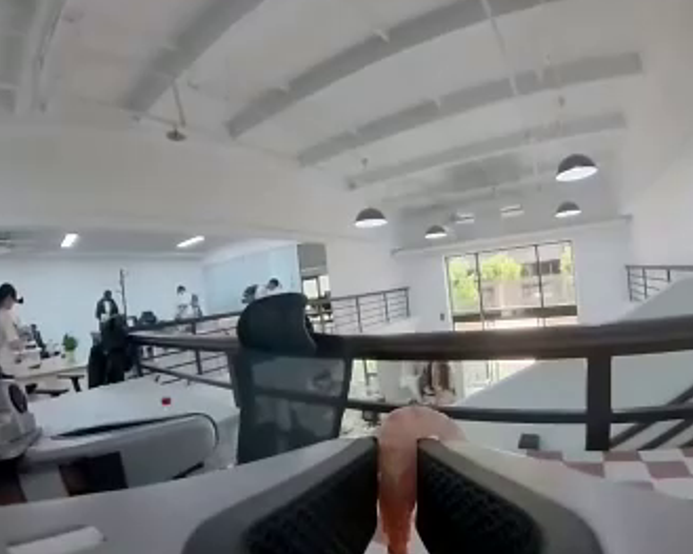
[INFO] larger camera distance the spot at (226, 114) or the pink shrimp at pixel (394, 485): the spot at (226, 114)
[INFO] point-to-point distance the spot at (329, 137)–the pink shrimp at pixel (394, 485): 5.58 m
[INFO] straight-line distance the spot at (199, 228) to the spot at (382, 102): 3.09 m
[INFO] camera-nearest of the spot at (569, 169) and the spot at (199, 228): the spot at (569, 169)
